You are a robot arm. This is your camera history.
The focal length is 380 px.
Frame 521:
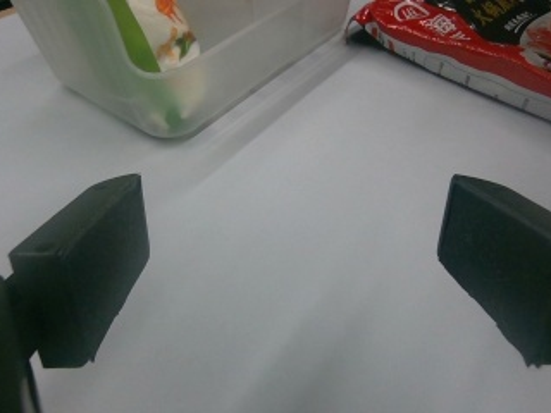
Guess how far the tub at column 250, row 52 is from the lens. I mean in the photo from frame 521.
23.5 cm
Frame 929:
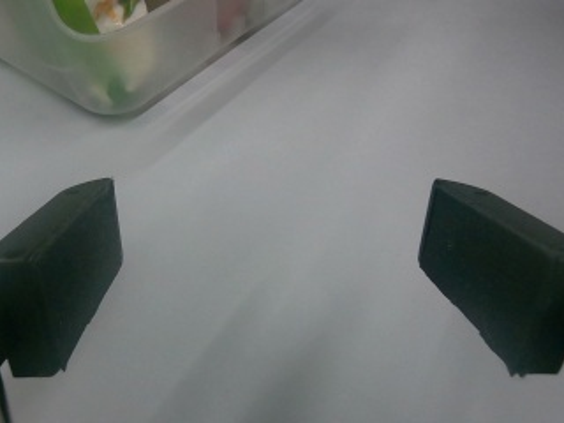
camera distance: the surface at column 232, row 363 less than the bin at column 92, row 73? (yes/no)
yes
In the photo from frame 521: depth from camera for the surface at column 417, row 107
26.2 cm
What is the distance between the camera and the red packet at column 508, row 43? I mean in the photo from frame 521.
26.6 cm
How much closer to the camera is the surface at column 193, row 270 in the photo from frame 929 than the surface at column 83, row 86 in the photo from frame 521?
8.7 cm
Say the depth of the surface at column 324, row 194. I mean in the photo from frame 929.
18.3 cm
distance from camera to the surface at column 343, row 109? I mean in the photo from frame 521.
25.9 cm
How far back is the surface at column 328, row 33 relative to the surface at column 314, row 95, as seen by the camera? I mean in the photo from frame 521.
4.2 cm
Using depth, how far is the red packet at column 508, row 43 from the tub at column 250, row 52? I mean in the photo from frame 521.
18.5 cm
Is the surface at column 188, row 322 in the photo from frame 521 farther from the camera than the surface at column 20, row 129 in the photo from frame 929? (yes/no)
no
